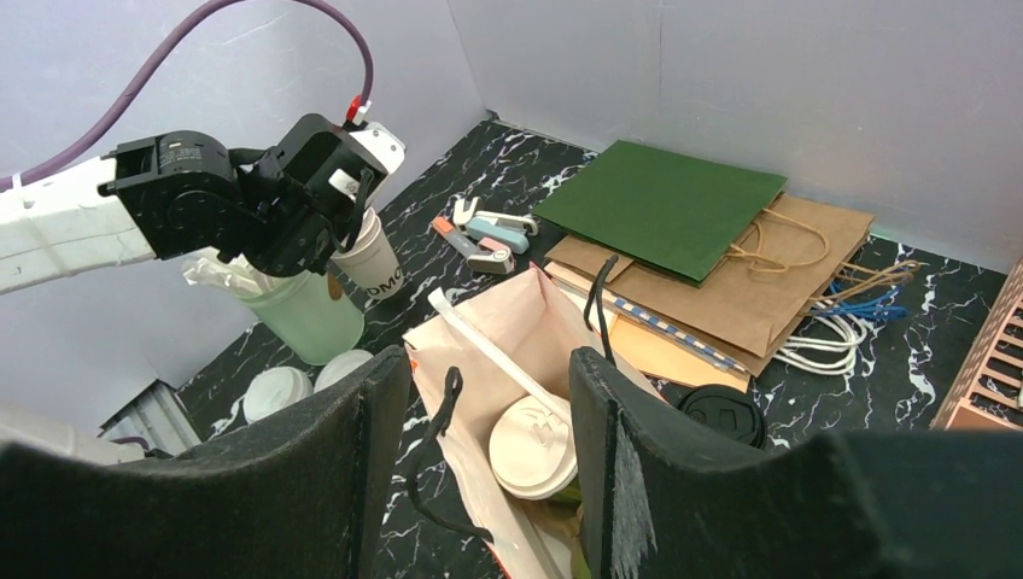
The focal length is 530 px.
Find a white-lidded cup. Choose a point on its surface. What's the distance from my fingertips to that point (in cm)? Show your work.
Where the fingertips would meet: at (484, 357), depth ≈ 14.9 cm
White-lidded cup: at (367, 264), depth ≈ 71.0 cm
Ahead = object depth - fingertip depth = 71.0 - 14.9 = 56.1 cm
Right of the fingertips ≈ -18.9 cm
Down from the fingertips ≈ -5.8 cm
Total distance = sqrt(ahead^2 + right^2 + down^2) = sqrt(56.1^2 + (-18.9)^2 + (-5.8)^2) = 59.5 cm
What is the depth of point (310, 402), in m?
0.100
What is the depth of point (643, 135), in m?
0.795
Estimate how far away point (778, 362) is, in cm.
56.3
